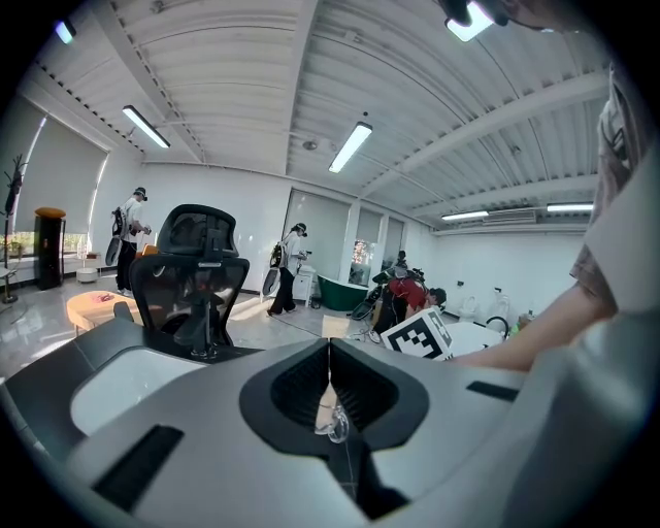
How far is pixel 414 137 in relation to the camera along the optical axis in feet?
5.377

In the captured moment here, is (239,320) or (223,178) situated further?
(223,178)

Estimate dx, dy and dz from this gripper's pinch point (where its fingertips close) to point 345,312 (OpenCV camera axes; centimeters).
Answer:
(31.7, 98.8, 306.2)

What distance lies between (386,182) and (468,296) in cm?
382.8

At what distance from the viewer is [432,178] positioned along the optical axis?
246.1cm

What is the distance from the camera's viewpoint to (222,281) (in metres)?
0.592

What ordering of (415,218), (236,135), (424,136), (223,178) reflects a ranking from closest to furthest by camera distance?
1. (424,136)
2. (236,135)
3. (223,178)
4. (415,218)

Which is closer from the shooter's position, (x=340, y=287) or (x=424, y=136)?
(x=424, y=136)

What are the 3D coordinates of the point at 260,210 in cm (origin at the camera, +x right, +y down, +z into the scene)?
(-154.6, -116.6, 316.7)

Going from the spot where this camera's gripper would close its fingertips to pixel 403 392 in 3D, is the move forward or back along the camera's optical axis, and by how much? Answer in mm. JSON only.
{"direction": "back", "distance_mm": 64}

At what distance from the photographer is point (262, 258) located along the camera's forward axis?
327.1 centimetres

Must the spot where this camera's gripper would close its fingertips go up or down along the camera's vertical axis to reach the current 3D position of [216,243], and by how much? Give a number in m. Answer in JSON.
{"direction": "up", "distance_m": 0.127}

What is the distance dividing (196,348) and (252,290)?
10.634 feet

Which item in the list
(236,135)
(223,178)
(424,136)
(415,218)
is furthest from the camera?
(415,218)

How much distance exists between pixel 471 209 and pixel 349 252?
3291 millimetres

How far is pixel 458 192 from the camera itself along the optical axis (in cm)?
258.1

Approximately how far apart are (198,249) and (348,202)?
3.836 m

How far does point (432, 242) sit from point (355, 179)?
341.2 centimetres

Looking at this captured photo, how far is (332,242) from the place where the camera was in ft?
12.712

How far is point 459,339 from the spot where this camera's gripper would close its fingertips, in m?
1.642

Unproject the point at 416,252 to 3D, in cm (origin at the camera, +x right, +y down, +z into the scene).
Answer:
(264.0, -35.4, 444.1)

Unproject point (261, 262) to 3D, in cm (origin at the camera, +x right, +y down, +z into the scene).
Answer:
(-152.6, -2.5, 326.8)

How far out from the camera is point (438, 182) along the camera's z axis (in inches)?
97.92

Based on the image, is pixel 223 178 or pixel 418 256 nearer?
pixel 223 178

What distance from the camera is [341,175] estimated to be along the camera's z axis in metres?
3.127

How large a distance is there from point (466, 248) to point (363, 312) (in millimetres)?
3651

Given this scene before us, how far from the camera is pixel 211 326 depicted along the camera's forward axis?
628mm
